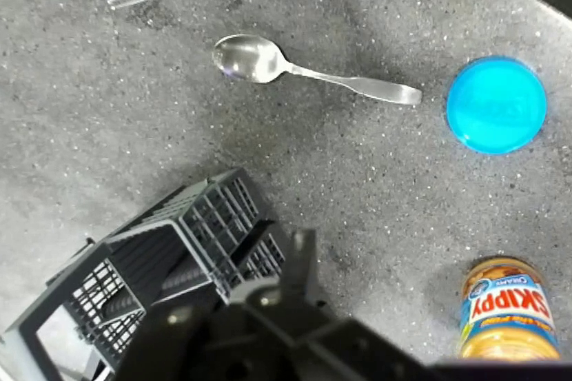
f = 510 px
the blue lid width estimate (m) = 0.072
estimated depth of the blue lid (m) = 0.374
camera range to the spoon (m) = 0.402
